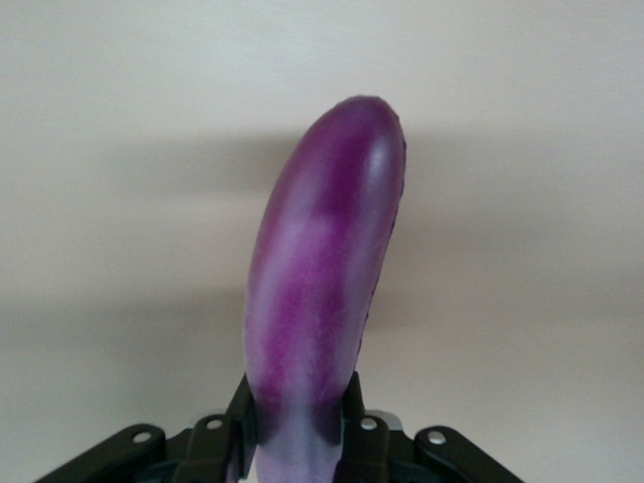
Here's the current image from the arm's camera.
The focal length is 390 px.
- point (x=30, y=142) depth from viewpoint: 20 cm.
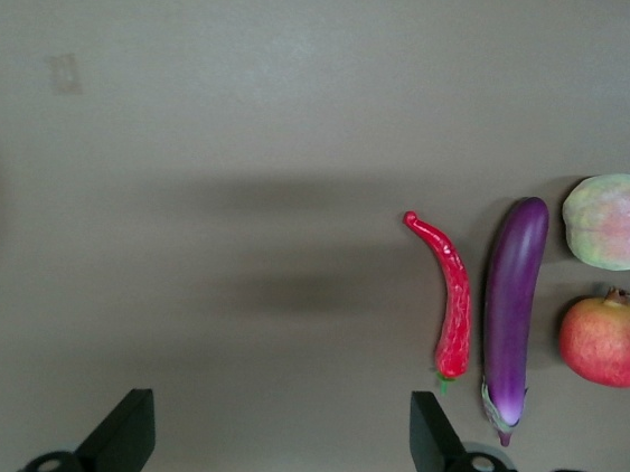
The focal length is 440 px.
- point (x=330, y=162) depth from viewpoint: 36 cm.
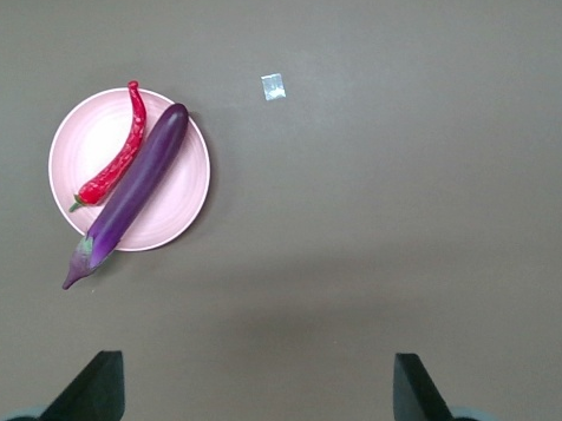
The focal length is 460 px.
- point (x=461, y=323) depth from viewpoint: 57 cm.
